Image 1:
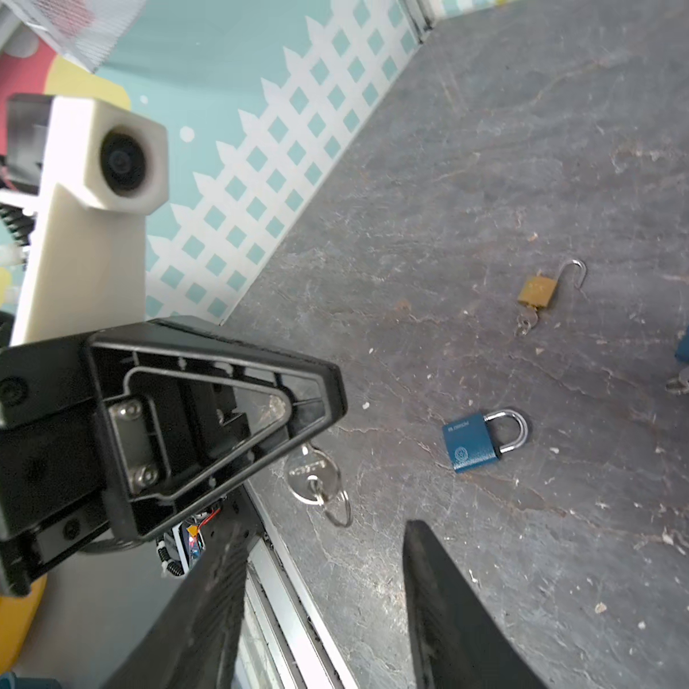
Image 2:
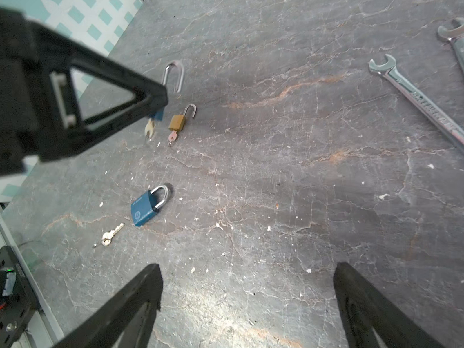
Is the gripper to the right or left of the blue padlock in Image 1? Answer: Left
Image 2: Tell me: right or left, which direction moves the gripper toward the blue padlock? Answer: Left
